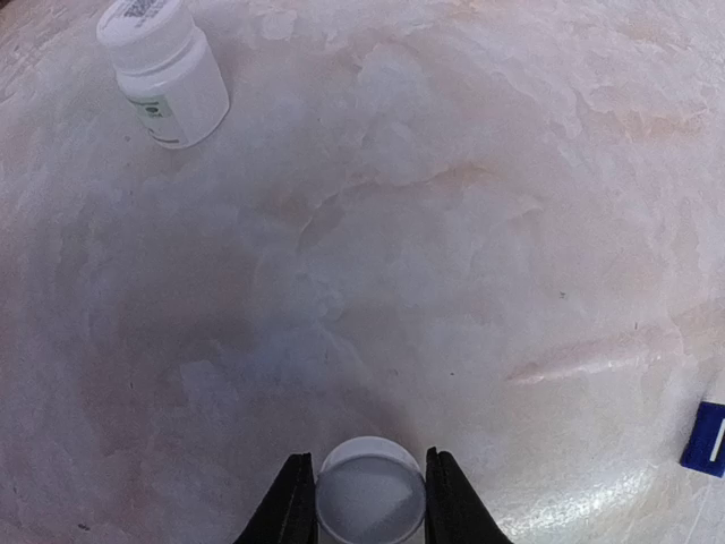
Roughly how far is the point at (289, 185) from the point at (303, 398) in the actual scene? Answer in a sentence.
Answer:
Measured point to point, the point at (289, 185) and the point at (303, 398) are 64 millimeters apart.
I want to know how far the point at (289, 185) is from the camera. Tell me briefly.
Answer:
The point at (289, 185) is at a depth of 120 millimeters.
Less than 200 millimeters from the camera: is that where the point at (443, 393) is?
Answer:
yes
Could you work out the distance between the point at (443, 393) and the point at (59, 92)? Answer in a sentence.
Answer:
The point at (443, 393) and the point at (59, 92) sit about 198 millimeters from each other.
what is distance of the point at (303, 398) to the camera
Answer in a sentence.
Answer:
From the viewpoint of this photo, the point at (303, 398) is 109 millimeters away.
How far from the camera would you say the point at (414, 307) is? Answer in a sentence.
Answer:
The point at (414, 307) appears at a camera distance of 113 millimeters.
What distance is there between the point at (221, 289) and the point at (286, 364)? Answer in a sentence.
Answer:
The point at (221, 289) and the point at (286, 364) sit about 30 millimeters from each other.
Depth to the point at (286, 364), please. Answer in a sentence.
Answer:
Judging by eye, the point at (286, 364) is 111 millimeters from the camera.
